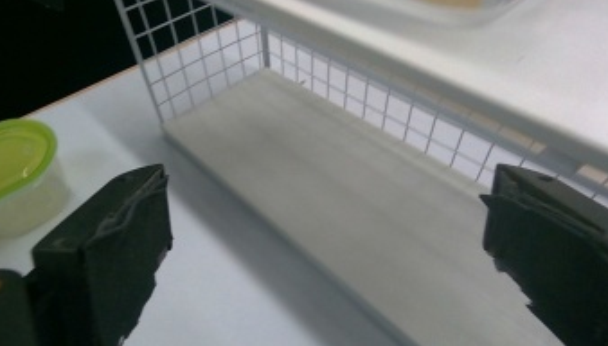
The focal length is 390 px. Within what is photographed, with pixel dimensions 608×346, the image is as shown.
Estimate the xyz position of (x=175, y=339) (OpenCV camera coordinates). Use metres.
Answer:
(-0.091, 0.118, 0.278)

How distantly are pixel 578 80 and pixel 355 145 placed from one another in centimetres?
25.2

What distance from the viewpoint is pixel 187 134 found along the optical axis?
399 mm

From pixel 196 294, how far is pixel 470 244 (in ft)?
0.698

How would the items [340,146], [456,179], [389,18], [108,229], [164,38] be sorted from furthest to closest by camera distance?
1. [164,38]
2. [340,146]
3. [456,179]
4. [389,18]
5. [108,229]

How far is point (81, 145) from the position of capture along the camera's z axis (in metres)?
0.418

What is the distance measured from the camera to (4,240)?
13.32 inches

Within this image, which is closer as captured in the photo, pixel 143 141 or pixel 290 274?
pixel 290 274

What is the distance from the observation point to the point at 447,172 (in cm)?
35.3

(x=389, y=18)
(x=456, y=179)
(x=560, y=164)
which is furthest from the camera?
(x=456, y=179)

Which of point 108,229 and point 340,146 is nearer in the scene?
point 108,229

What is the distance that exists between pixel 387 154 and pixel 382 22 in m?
0.216

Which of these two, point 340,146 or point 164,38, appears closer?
point 340,146

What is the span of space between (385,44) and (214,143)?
0.876 feet

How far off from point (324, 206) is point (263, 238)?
0.058 meters

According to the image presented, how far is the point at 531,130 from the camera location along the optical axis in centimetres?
12.2

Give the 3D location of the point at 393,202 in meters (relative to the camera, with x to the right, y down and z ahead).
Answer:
(0.075, 0.025, 0.333)

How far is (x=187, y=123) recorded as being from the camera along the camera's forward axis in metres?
0.411

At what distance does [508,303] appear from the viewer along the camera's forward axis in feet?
0.892

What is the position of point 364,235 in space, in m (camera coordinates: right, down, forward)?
(0.047, 0.049, 0.312)

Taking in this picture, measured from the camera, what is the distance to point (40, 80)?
907mm

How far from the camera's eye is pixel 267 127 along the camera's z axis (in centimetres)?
40.3

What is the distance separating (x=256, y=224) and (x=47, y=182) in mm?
185
